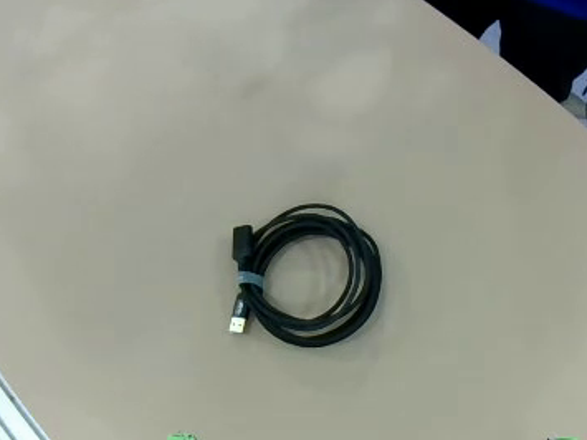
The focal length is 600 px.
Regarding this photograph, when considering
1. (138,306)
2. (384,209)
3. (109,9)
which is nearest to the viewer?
(138,306)

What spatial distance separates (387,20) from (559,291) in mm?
355

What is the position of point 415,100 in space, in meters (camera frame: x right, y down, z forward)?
(0.125, -0.127, 0.609)

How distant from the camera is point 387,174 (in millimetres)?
573

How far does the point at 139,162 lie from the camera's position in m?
0.584

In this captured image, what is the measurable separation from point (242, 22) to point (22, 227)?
324 mm

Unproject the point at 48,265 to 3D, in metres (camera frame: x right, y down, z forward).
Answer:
(-0.235, 0.038, 0.541)

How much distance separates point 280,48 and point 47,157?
272mm

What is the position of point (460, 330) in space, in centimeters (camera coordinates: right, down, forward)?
(14.7, 9.6, 50.9)

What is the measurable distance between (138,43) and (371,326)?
40.6 cm

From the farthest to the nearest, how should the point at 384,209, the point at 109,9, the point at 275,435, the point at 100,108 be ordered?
the point at 109,9 > the point at 100,108 > the point at 384,209 > the point at 275,435

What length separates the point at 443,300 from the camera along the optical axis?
0.520 m

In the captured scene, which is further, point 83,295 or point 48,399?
point 83,295

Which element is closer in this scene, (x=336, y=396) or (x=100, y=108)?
(x=336, y=396)

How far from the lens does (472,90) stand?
0.615 m

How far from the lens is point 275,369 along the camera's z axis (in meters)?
0.497

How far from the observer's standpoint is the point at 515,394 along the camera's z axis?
48.3cm

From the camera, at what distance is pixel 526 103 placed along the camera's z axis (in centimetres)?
60.9

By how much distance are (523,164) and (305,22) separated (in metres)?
0.286

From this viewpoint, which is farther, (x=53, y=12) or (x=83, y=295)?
(x=53, y=12)

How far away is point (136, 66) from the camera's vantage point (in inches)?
24.96

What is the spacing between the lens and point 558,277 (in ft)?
1.730

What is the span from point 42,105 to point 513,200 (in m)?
0.508
